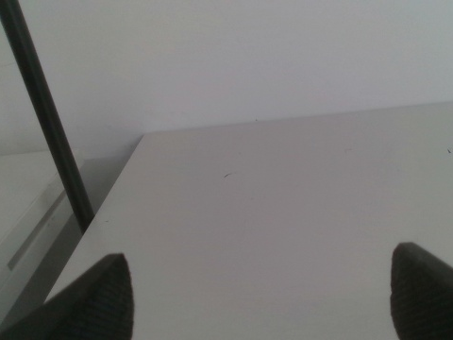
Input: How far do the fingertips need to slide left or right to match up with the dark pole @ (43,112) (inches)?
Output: left: 8.2
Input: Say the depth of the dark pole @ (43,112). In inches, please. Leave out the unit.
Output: 16.6
